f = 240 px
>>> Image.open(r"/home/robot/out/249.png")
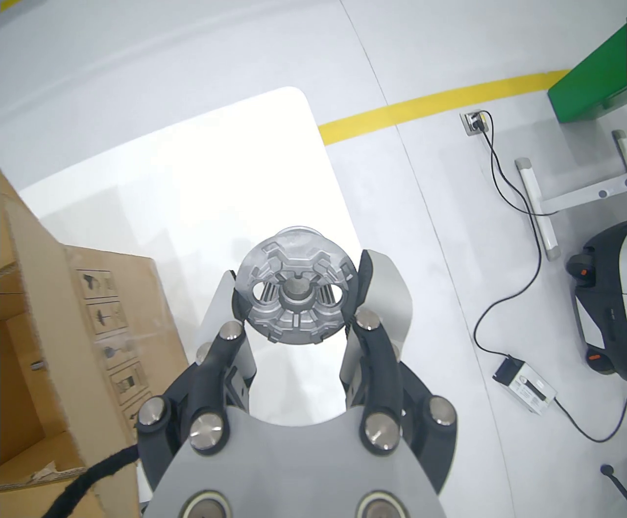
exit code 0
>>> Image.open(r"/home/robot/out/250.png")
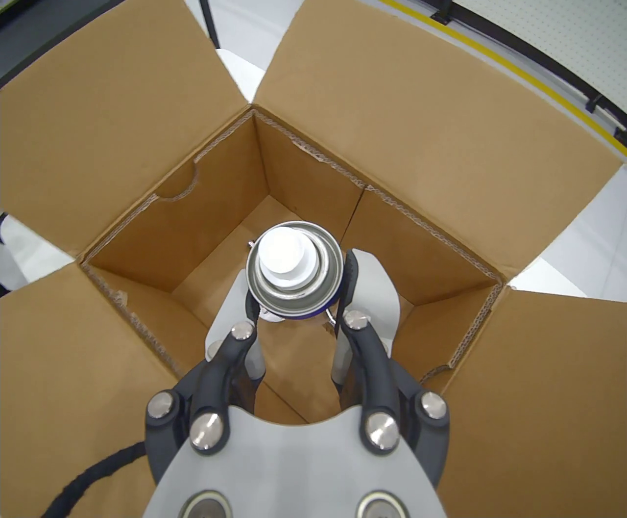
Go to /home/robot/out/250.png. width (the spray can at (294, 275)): 0.044 m
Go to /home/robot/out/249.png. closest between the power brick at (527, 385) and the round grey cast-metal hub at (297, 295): the round grey cast-metal hub
